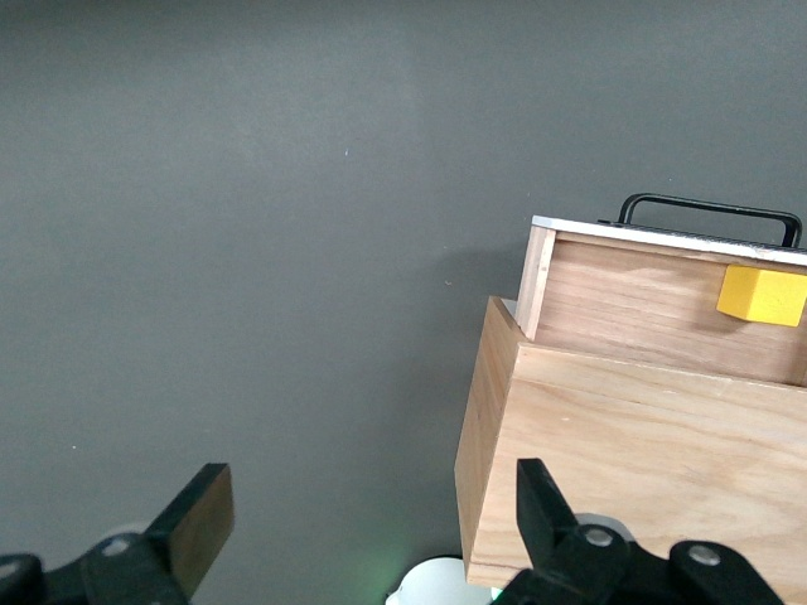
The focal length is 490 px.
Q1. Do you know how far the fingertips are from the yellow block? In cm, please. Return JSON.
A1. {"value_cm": 43.4}

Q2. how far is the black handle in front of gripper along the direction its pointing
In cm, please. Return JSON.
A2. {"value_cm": 29.3}

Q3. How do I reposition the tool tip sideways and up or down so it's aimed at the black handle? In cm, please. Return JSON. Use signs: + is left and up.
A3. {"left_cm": -21.0, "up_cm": 12.6}

